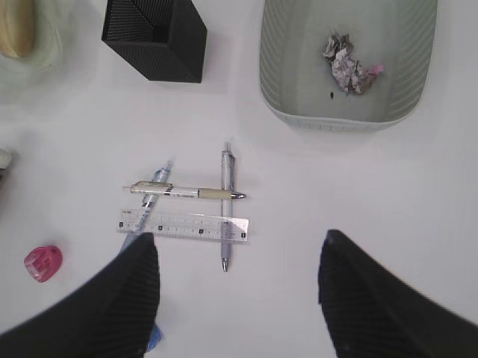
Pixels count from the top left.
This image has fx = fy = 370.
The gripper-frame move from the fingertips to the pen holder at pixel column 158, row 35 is 9 cm left, 3 cm up and 40 cm forward.
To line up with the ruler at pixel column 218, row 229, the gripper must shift left.
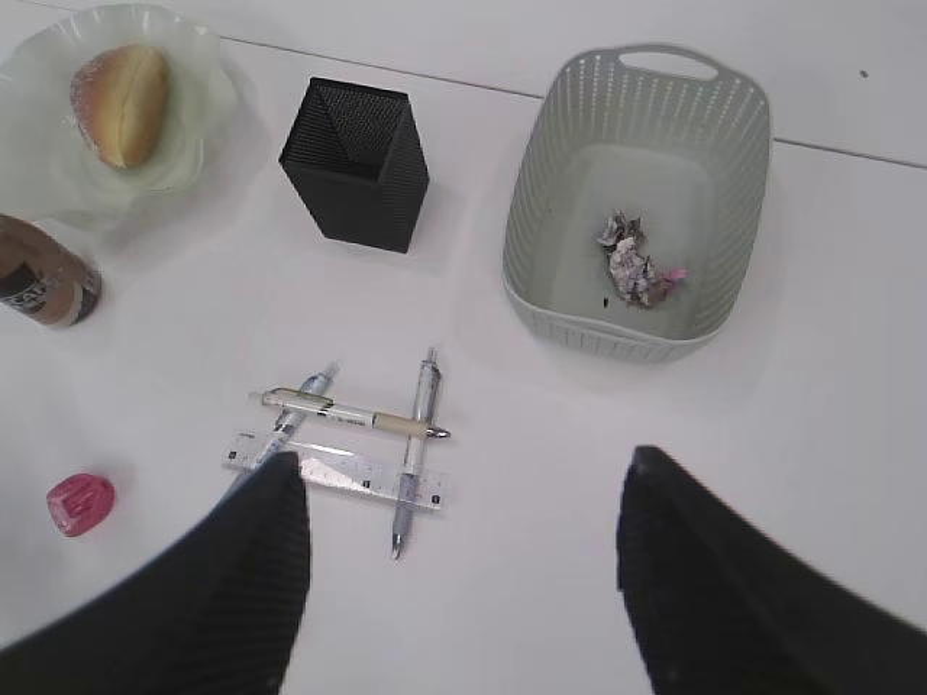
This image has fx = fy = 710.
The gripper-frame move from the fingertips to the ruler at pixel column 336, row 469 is 8 cm left, 23 cm down and 32 cm forward.
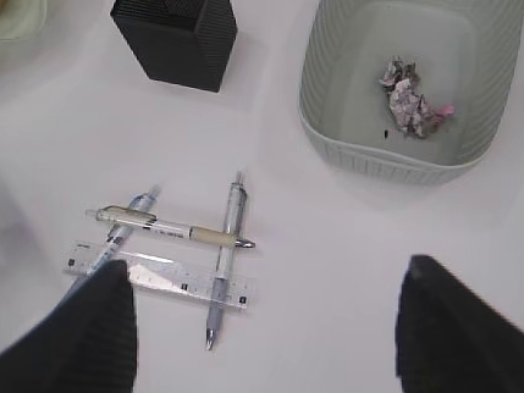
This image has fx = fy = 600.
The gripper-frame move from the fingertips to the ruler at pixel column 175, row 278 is 7 cm left, 23 cm down and 31 cm forward.
